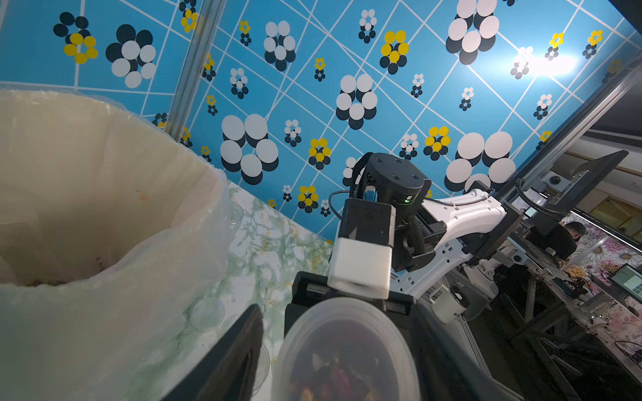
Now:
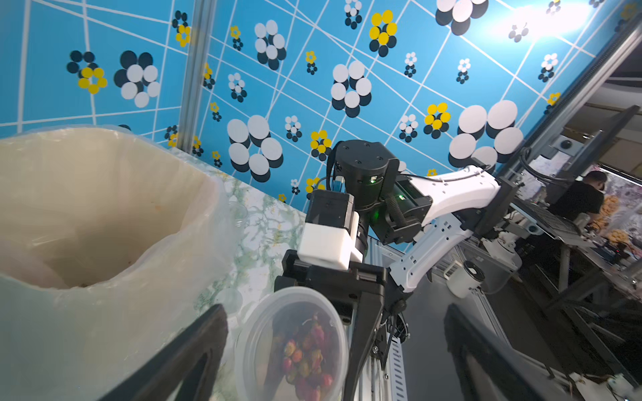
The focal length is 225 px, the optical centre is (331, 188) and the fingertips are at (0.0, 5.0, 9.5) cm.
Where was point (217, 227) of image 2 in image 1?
[218, 225]
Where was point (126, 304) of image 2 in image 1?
[107, 310]
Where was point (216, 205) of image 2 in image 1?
[219, 200]
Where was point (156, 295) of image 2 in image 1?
[144, 301]
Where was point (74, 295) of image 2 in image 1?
[41, 295]
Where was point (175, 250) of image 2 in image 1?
[172, 248]
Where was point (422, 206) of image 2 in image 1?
[437, 233]
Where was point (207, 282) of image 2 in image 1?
[200, 289]
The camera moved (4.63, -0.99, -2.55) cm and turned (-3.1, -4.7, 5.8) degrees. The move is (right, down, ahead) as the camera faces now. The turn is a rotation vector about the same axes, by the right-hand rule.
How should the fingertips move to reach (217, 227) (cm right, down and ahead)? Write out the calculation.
Same point in image 1: (218, 225)
Lens distortion: small
Corrected for the turn = (218, 225) rotated by (3.1, 4.7, -5.8) degrees = (245, 221)
Disparity in x = 245 - 217 = 28 px
Pixels from centre = 245 - 331 = -86 px
Depth = (focal length · move right - pixels from centre · move ahead) / disparity = (225 · 4.63 - (-86) · (-2.55)) / 28 = (1041.75 - 219.3) / 28 = 822.45 / 28 = 29.4 cm
Right of the camera ≈ -15.0 cm
Down from the camera ≈ 4.7 cm
From the fingertips = (right, down, depth) - fingertips = (-15.0, 4.7, 29.4) - (0.0, 5.0, 9.5) = (-15.0, -0.3, 19.9) cm
Would the fingertips close on that exact spot? no
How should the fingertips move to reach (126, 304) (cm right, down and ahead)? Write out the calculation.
Same point in image 1: (107, 310)
Lens distortion: small
Corrected for the turn = (107, 310) rotated by (3.1, 4.7, -5.8) degrees = (158, 306)
Disparity in x = 158 - 126 = 32 px
Pixels from centre = 158 - 331 = -173 px
Depth = (focal length · move right - pixels from centre · move ahead) / disparity = (225 · 4.63 - (-173) · (-2.55)) / 32 = (1041.75 - 441.15) / 32 = 600.6 / 32 = 18.8 cm
Right of the camera ≈ -17.2 cm
Down from the camera ≈ 9.0 cm
From the fingertips = (right, down, depth) - fingertips = (-17.2, 9.0, 18.8) - (0.0, 5.0, 9.5) = (-17.2, 4.0, 9.3) cm
Would the fingertips close on that exact spot? no
